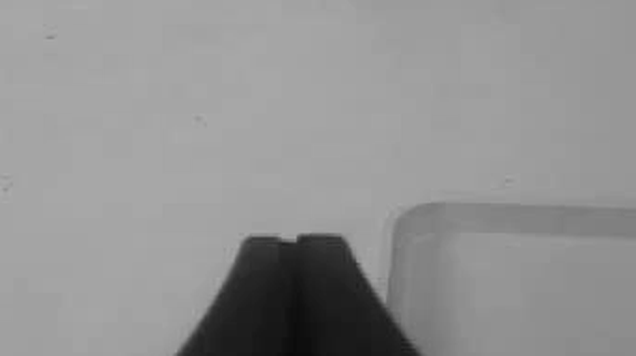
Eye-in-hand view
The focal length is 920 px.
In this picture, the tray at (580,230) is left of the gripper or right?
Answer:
right
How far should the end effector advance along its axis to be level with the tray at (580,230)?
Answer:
25.9 centimeters
